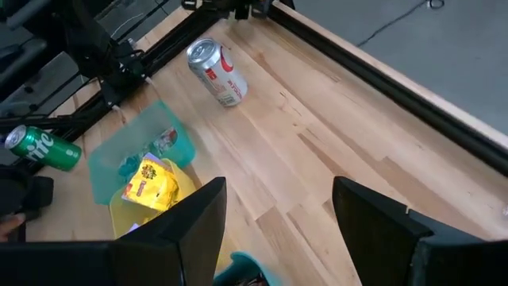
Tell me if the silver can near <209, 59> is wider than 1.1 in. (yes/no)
Yes

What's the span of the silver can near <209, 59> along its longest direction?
5.0 in

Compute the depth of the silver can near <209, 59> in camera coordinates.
16.0 in

